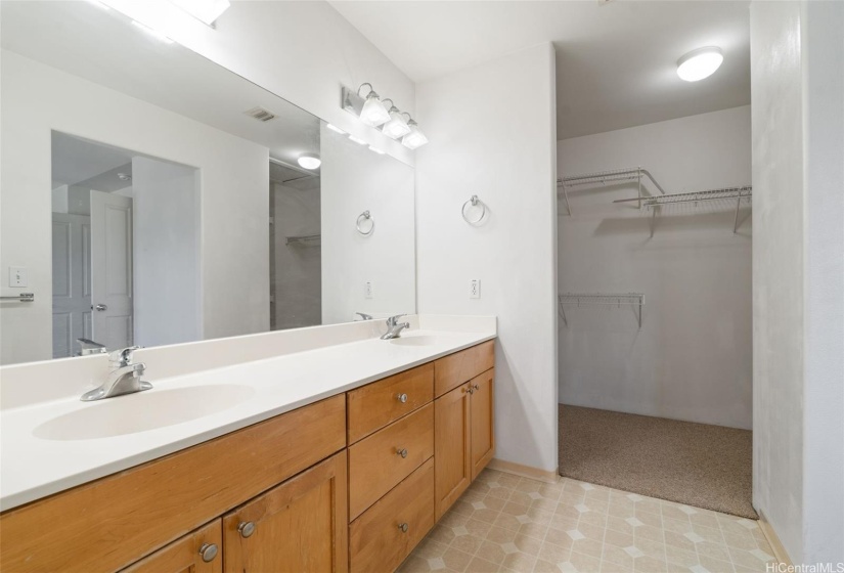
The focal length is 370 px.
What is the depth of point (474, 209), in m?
2.23
